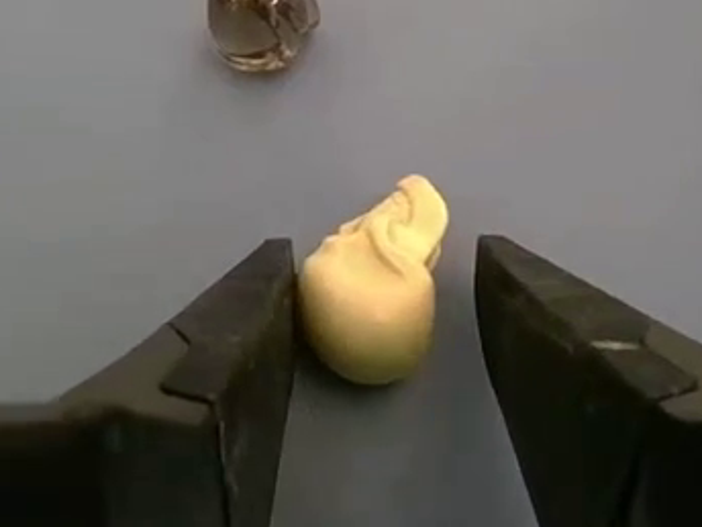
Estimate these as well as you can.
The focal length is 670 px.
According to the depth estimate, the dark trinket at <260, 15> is 12.1cm from the camera.
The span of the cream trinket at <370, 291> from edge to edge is 2.0cm.
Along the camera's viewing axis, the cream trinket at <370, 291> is 9.5cm out.
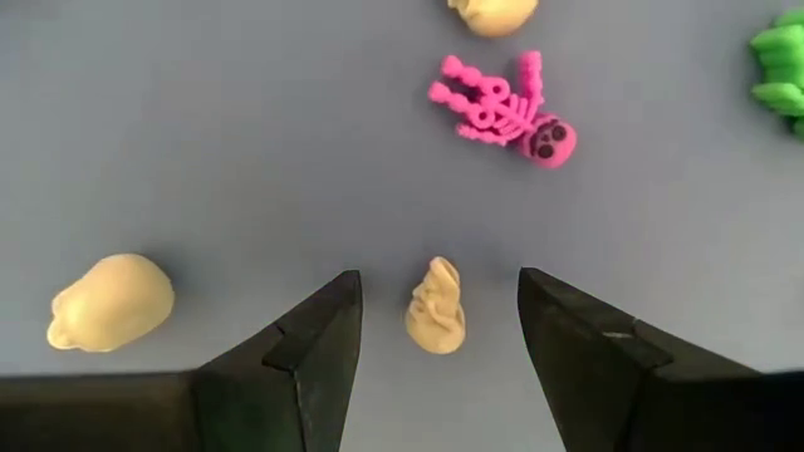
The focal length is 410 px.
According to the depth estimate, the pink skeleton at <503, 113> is 8.8cm from the camera.
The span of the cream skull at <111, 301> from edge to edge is 1.8cm.
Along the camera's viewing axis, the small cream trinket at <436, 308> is 10.2cm out.
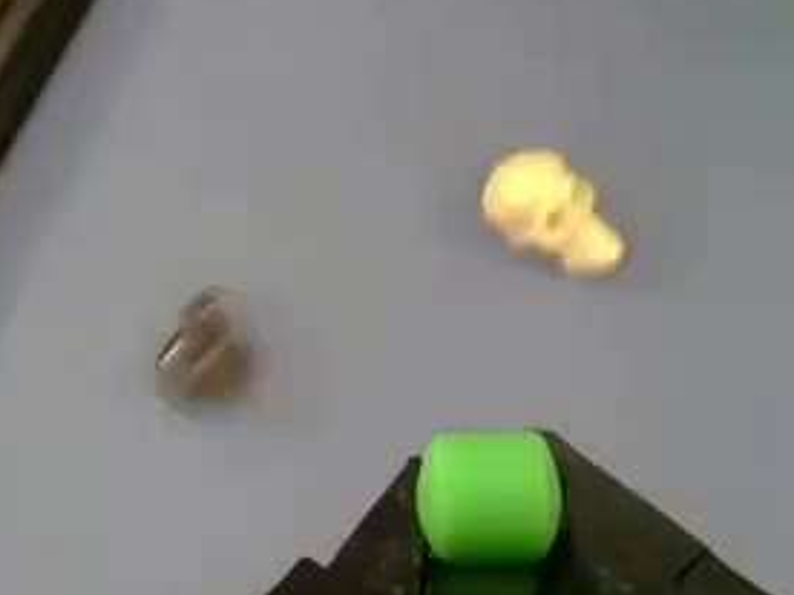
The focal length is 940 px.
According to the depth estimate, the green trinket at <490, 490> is 8.5cm from the camera.
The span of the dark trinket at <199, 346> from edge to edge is 2.1cm.
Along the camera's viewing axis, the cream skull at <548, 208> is 21.1cm out.
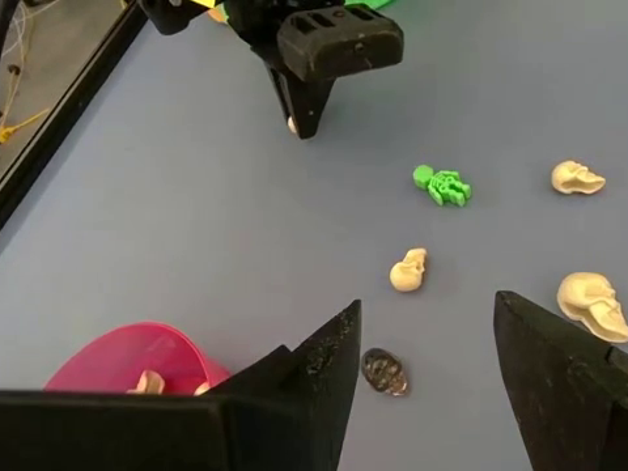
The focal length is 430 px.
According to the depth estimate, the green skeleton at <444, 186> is 23.3cm from the camera.
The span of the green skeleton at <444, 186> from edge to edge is 1.9cm.
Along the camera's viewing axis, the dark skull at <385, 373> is 19.2cm out.
